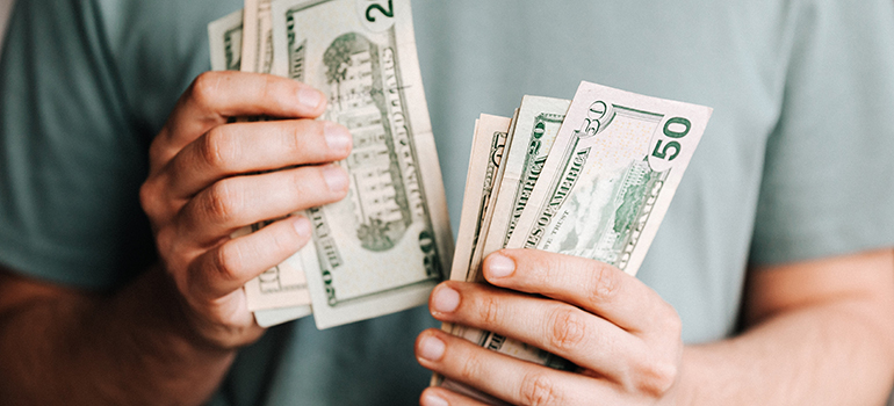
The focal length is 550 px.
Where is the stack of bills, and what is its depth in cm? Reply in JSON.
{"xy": [570, 187], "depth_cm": 24.4}
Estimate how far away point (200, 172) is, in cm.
23.9
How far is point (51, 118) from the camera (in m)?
0.335
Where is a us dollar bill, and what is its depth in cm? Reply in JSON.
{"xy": [287, 275], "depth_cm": 27.7}
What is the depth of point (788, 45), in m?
0.288
